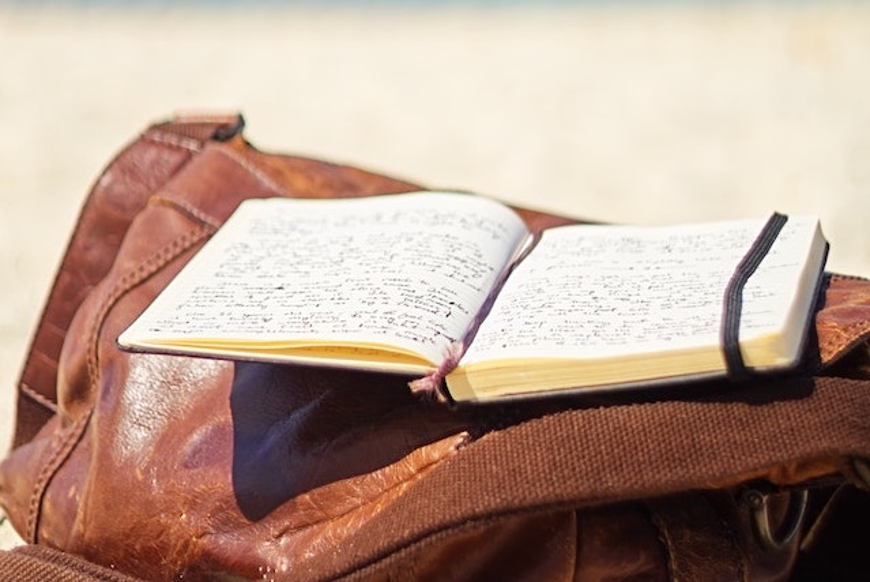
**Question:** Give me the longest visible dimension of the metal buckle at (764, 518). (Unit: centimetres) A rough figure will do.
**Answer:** ~5 centimetres

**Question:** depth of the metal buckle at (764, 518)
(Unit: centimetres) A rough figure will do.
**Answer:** ~71 centimetres

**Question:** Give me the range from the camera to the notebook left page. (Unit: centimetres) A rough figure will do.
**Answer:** ~75 centimetres

